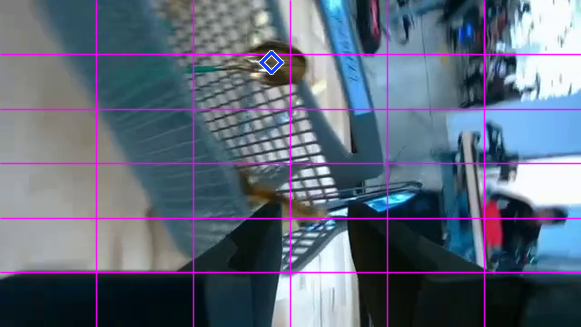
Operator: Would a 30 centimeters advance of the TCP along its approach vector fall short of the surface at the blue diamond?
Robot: No.
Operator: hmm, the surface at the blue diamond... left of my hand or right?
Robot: Relative to the gripper, the surface at the blue diamond is on the left.
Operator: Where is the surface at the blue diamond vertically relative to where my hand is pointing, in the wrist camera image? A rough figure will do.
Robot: In the eye-in-hand camera, the up/down gap between the gripper's aim and the surface at the blue diamond is 5 centimeters up.
